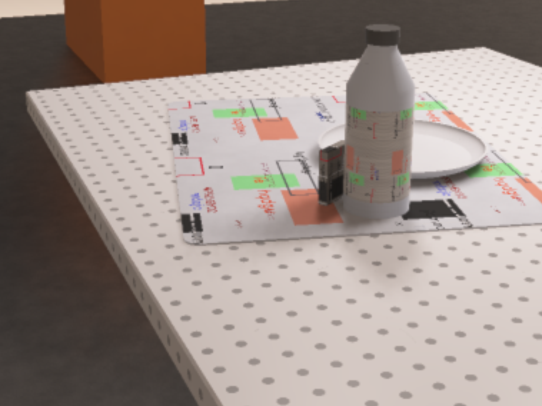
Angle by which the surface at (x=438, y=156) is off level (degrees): 0
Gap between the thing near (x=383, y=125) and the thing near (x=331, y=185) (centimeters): 0.5
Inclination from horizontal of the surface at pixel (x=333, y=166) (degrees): 90
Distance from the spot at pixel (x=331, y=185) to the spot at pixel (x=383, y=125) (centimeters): 8.7
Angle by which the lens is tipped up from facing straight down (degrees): 68
